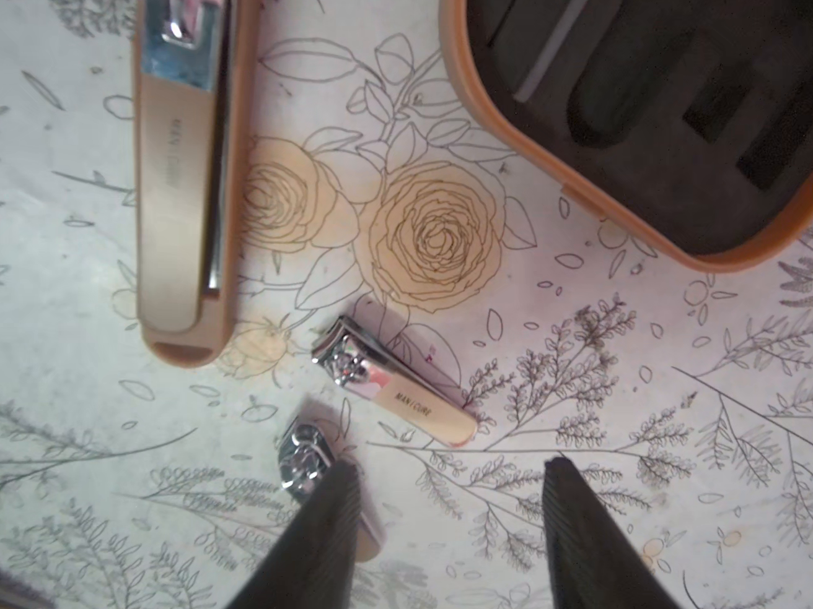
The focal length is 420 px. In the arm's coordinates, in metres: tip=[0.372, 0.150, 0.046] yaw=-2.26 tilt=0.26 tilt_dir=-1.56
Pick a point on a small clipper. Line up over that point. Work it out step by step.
Small clipper: at (395, 395)
Going straight down, the gripper lands at: (431, 410)
Offset right in the picture ≈ -0.011 m
Offset up in the picture ≈ 0.008 m
Picture right, in the arm's axes = (cos(yaw), sin(yaw)) = (cos(-2.26), sin(-2.26)) = (-0.636, -0.772)
Picture up, in the arm's axes = (-sin(yaw), cos(yaw)) = (0.772, -0.636)
Move = offset right × picture right + offset up × picture up = -0.011 × (-0.636, -0.772) + 0.008 × (0.772, -0.636) = (0.013, 0.003) m
Target = tip + move = (0.372, 0.150) + (0.013, 0.003) = (0.385, 0.153) m
Distance to move = √(0.013² + 0.003²) = 0.013 m
Lined up before moving (within 0.02 m)? 0.013 < 0.02, so yes
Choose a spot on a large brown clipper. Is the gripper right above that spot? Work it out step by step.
Large brown clipper: at (186, 145)
Going straight down, the gripper lands at: (431, 410)
Offset right in the picture ≈ -0.050 m
Offset up in the picture ≈ 0.072 m
Picture right, in the arm's axes = (cos(yaw), sin(yaw)) = (cos(-2.26), sin(-2.26)) = (-0.636, -0.772)
Picture up, in the arm's axes = (-sin(yaw), cos(yaw)) = (0.772, -0.636)
Move = offset right × picture right + offset up × picture up = -0.050 × (-0.636, -0.772) + 0.072 × (0.772, -0.636) = (0.087, -0.007) m
Target = tip + move = (0.372, 0.150) + (0.087, -0.007) = (0.459, 0.143) m
Distance to move = √(0.087² + (-0.007)²) = 0.087 m
Lined up (within 0.02 m)? 0.087 ≥ 0.02, so no
